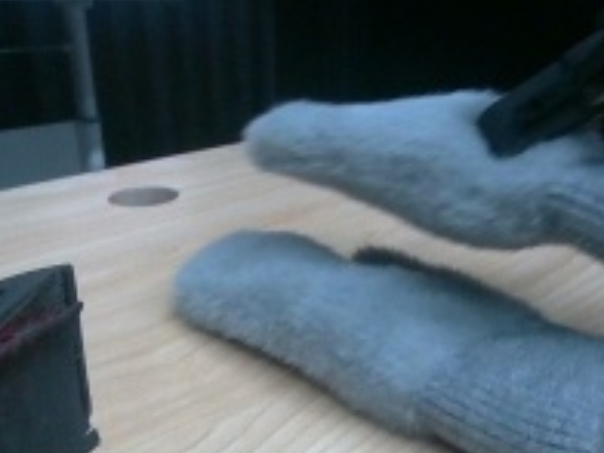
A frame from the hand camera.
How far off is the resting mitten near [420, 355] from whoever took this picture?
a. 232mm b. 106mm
a
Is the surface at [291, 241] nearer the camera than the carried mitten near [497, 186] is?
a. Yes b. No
b
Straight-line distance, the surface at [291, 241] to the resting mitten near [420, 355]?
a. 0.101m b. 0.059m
a
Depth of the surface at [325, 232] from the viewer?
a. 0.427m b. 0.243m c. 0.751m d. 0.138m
a
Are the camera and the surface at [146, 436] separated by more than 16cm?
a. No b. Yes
b
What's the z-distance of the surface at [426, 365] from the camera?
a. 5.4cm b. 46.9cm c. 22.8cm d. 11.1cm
c
